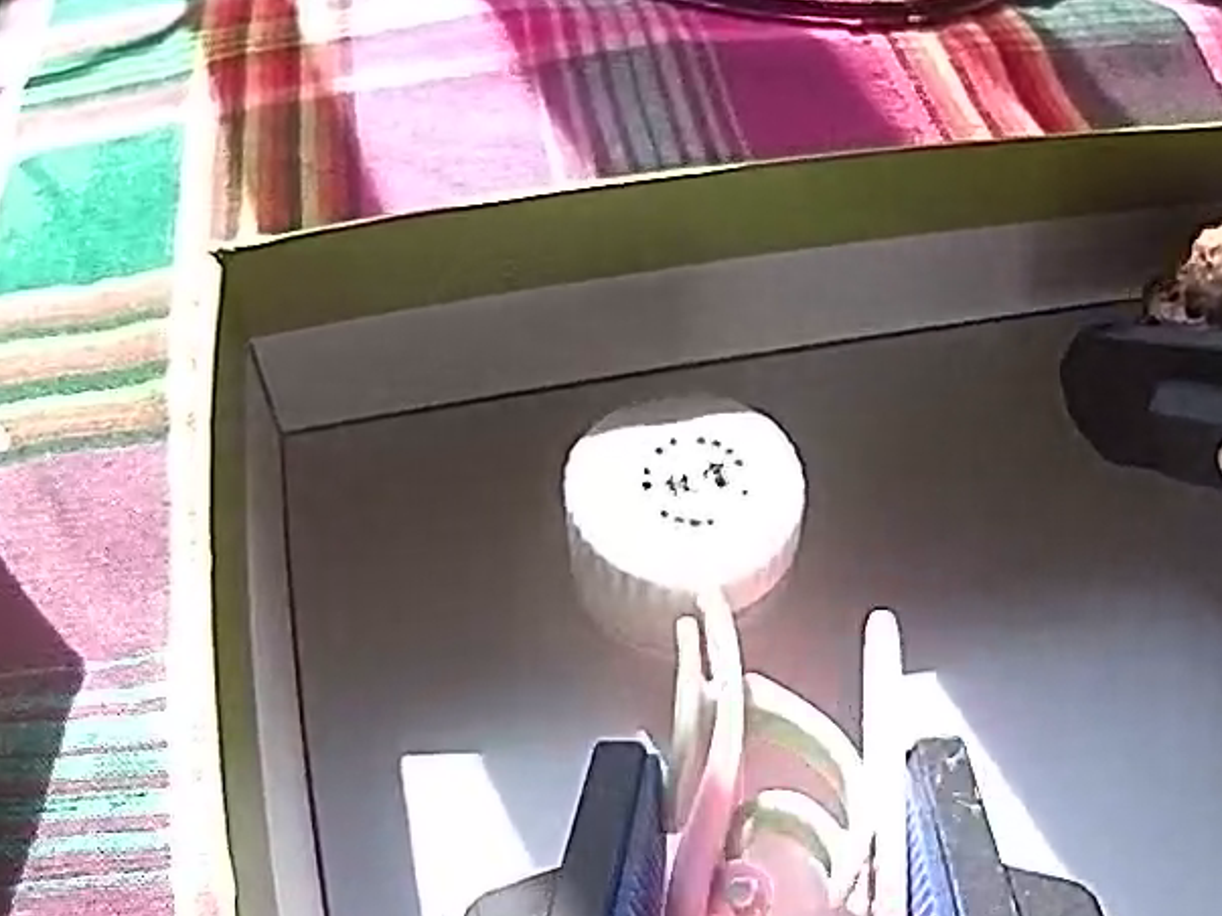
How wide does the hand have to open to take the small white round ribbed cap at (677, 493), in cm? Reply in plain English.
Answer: A grasp on the small white round ribbed cap at (677, 493) requires a jaw opening of about 2.8 centimetres.
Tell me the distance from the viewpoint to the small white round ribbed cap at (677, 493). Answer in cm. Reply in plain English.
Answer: The scene depth at the small white round ribbed cap at (677, 493) is 13.8 centimetres.
